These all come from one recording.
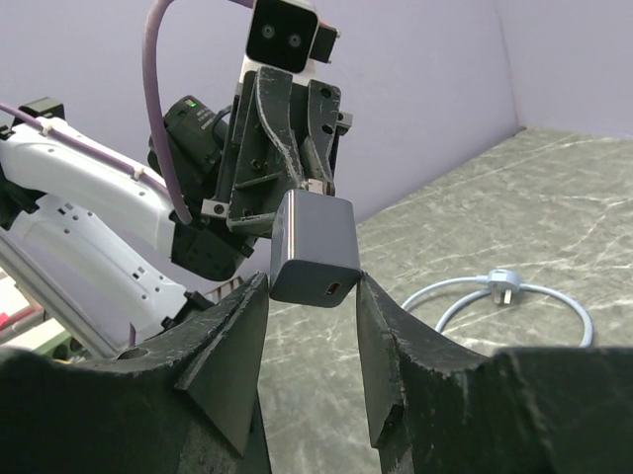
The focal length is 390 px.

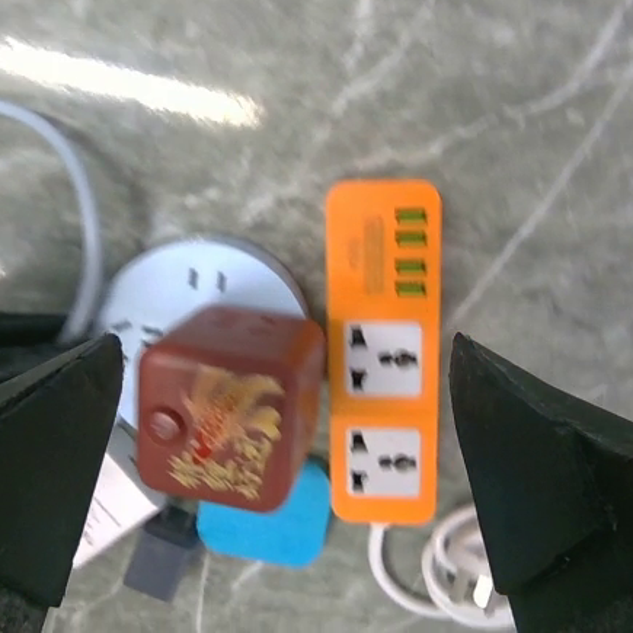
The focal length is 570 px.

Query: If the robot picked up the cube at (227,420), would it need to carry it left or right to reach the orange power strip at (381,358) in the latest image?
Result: right
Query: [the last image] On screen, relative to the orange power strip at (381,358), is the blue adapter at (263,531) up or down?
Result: down
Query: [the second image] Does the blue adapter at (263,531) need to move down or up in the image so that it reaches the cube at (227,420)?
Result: up
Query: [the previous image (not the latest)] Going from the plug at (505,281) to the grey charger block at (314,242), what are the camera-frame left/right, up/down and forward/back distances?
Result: 21.5 cm left, 5.2 cm up, 32.0 cm back
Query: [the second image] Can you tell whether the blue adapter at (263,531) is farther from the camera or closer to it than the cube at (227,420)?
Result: farther
